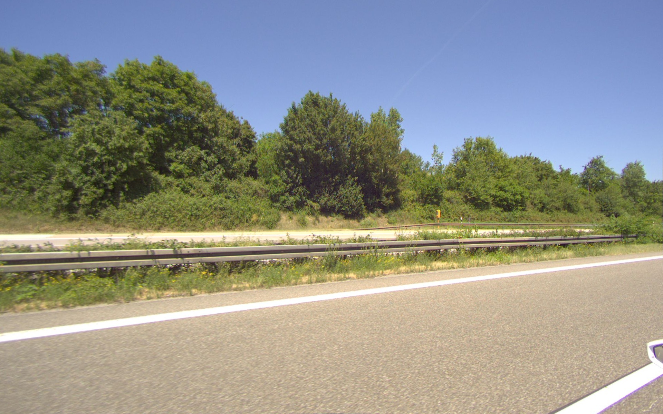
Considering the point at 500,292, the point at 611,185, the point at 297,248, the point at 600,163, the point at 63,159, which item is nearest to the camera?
the point at 500,292

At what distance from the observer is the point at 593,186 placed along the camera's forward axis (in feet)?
239

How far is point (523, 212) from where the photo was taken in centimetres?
5206

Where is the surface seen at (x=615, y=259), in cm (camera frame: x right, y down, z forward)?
(945, 162, 1142)

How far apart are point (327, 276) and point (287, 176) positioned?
1041 inches

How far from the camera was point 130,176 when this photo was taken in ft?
86.1

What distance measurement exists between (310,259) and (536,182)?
66.2m

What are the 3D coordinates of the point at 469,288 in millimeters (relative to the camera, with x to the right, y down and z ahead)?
(2655, 1484, 6668)

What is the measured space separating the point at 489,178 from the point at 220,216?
39.3 meters

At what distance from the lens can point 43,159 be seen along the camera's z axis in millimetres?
23709

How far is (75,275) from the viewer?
661cm

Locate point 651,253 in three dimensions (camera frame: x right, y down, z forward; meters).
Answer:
(12.71, 1.71, 13.63)

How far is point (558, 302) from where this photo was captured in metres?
5.68

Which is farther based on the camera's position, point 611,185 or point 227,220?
point 611,185

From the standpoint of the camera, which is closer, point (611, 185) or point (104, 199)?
point (104, 199)

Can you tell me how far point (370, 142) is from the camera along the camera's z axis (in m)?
36.3

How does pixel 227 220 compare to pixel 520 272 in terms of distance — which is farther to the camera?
pixel 227 220

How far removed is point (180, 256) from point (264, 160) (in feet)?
86.8

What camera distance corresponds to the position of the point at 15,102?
2836cm

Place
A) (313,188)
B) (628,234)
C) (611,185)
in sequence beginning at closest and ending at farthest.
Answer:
(628,234) → (313,188) → (611,185)

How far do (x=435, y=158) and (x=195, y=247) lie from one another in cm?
4715

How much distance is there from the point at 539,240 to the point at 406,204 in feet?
91.2

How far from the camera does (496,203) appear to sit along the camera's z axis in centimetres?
5024
